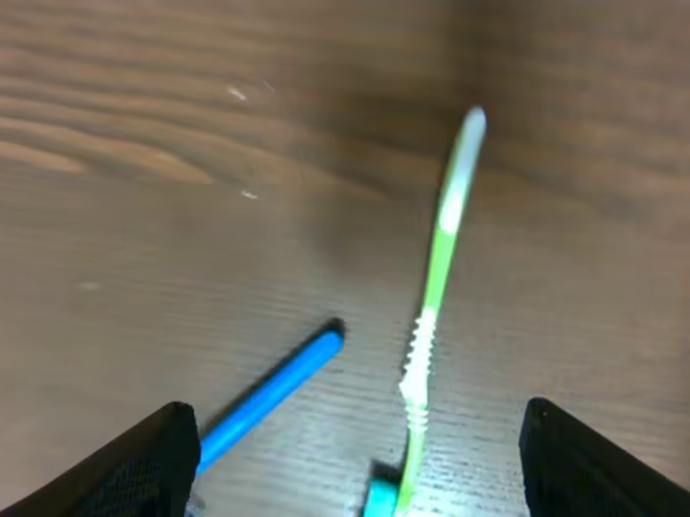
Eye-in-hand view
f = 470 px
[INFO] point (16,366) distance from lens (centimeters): 21.9
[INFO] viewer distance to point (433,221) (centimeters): 19.2
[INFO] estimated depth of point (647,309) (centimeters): 18.3
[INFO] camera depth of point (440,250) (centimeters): 19.2
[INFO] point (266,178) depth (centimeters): 20.0
